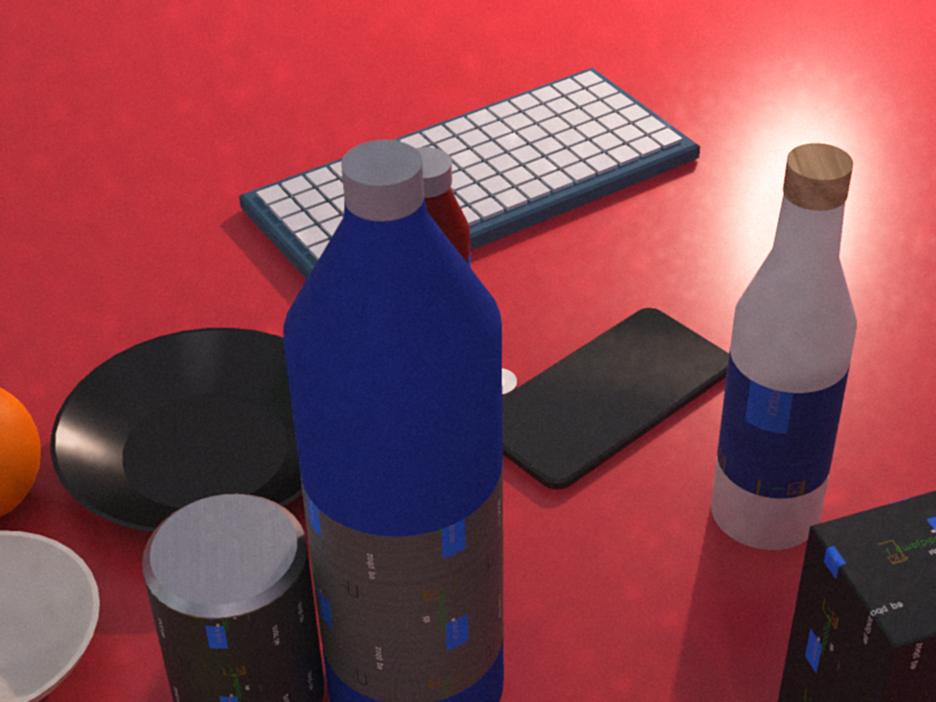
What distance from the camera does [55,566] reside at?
0.814 meters

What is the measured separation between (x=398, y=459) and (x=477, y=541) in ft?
0.238

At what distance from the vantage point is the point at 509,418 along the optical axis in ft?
2.987

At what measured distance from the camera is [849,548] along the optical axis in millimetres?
579

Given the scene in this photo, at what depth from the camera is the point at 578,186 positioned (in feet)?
3.526

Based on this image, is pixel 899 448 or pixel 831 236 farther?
pixel 899 448

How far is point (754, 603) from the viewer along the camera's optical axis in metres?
0.814

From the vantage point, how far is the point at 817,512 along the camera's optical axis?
0.838 m

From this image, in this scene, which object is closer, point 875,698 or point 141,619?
point 875,698

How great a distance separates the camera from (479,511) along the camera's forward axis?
65.9 cm

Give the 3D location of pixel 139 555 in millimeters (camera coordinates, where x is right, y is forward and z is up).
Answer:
(-178, 847, -111)

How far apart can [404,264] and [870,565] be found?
20.4 centimetres

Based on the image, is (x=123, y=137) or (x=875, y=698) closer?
(x=875, y=698)

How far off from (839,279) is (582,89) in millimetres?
464

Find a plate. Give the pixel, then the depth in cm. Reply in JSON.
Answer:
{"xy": [179, 426], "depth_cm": 91.7}

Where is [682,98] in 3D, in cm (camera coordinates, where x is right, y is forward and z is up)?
(16.2, 118.3, 19.1)

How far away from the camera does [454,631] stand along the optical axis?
69.5 centimetres

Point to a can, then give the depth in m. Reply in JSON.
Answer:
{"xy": [234, 603], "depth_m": 0.679}

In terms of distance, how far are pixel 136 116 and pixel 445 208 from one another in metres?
0.406
